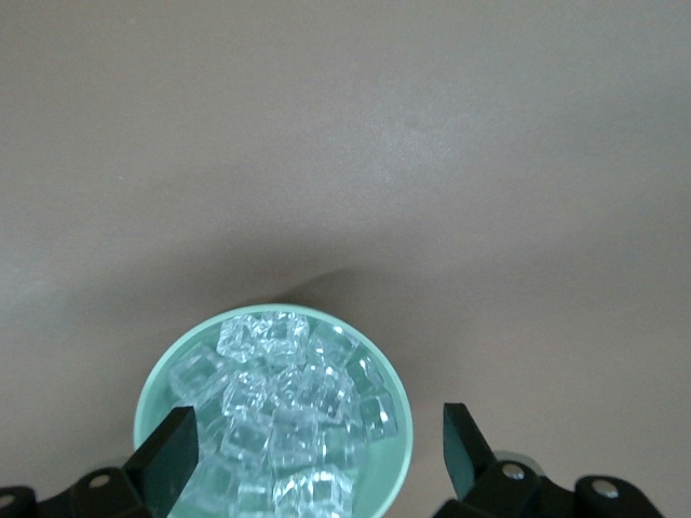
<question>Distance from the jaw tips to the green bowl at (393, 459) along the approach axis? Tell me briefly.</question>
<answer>The green bowl at (393, 459): 1.6 inches.</answer>
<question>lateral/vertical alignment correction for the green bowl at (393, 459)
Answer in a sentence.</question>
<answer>Move 1.3 inches right and 1.8 inches down.</answer>
